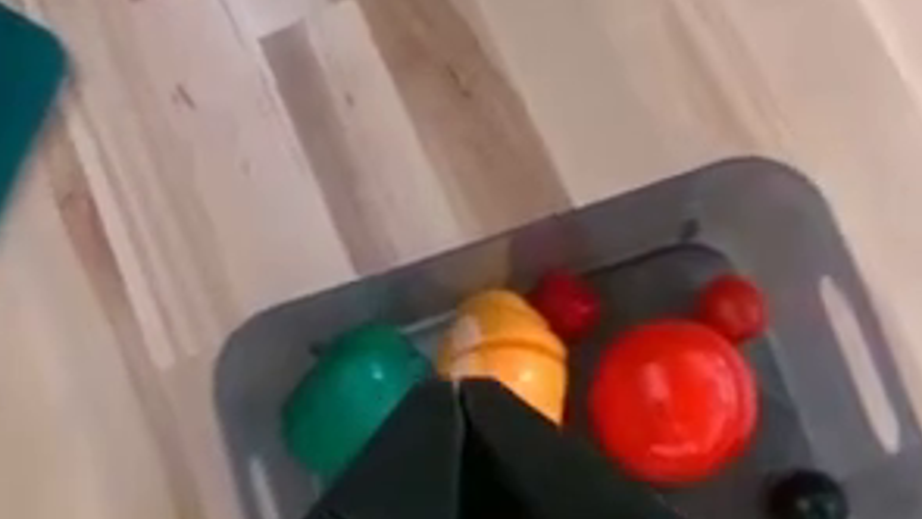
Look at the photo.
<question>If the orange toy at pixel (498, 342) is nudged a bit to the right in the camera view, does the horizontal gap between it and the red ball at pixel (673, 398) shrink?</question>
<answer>yes</answer>
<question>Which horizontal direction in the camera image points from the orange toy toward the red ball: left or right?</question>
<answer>right</answer>
